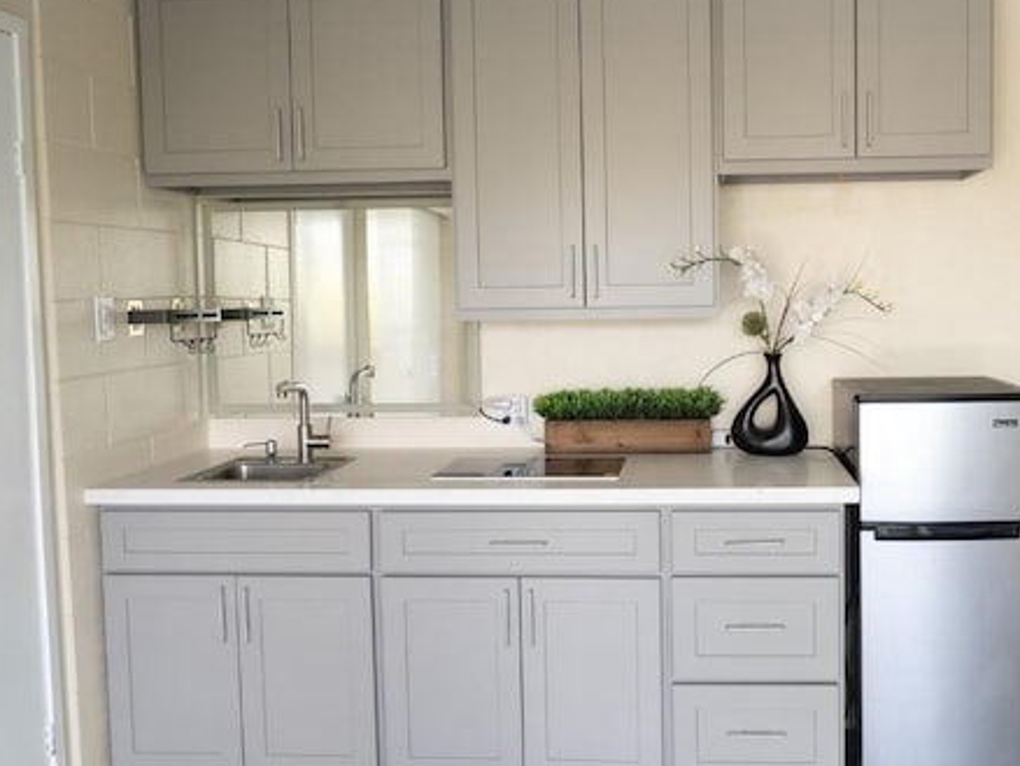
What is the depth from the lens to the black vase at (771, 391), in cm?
272.9
